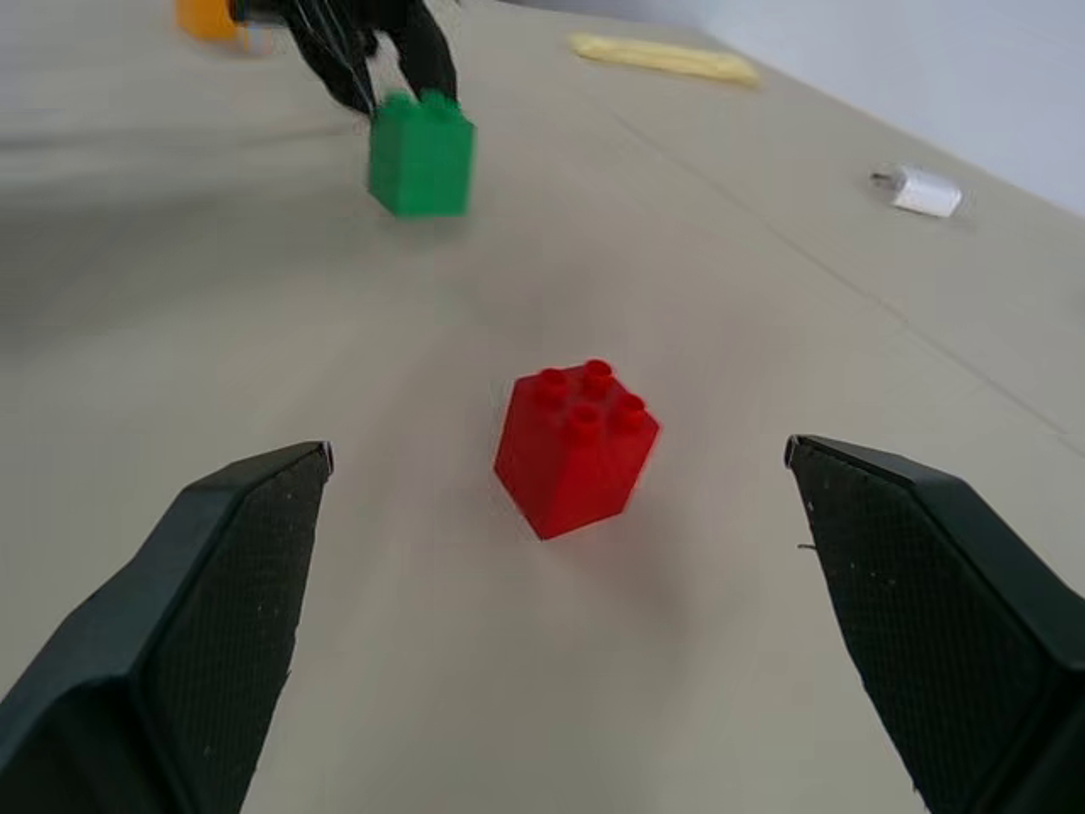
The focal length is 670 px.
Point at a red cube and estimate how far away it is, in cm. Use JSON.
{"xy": [578, 436], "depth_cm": 17.4}
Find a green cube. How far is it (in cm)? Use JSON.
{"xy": [419, 139], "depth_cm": 29.4}
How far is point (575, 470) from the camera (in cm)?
17.9
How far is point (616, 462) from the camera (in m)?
0.19
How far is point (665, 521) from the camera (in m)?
0.21
